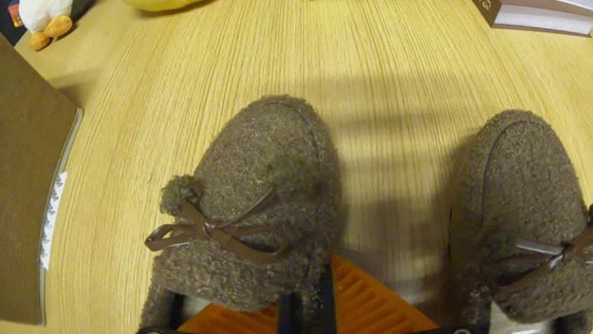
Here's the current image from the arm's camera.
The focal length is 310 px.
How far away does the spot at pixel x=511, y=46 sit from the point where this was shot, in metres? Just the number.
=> 0.223
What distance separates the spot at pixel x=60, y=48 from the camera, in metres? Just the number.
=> 0.348
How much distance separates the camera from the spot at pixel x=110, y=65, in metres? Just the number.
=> 0.298
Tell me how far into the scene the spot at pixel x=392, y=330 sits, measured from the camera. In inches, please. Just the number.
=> 3.4
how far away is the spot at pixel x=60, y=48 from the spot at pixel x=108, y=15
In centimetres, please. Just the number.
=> 10.0
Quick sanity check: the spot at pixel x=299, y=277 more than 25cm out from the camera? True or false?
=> false
